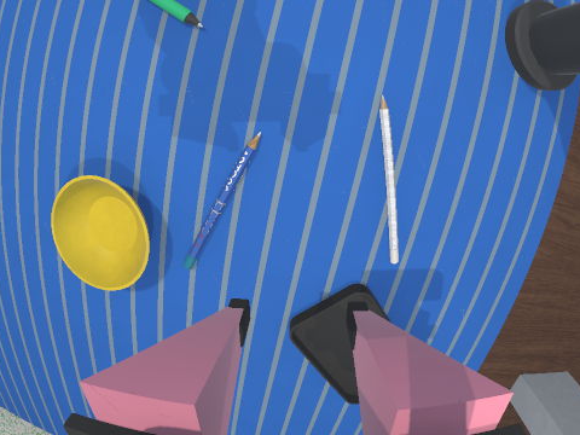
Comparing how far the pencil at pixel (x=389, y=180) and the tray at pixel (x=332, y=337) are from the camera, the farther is the tray.
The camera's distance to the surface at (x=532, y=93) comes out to 24.9 centimetres.
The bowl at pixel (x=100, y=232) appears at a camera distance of 29.6 centimetres.
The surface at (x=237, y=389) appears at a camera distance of 35.4 centimetres.
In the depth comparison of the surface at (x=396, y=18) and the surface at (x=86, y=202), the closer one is the surface at (x=396, y=18).
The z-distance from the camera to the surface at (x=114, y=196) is 28.4 centimetres.
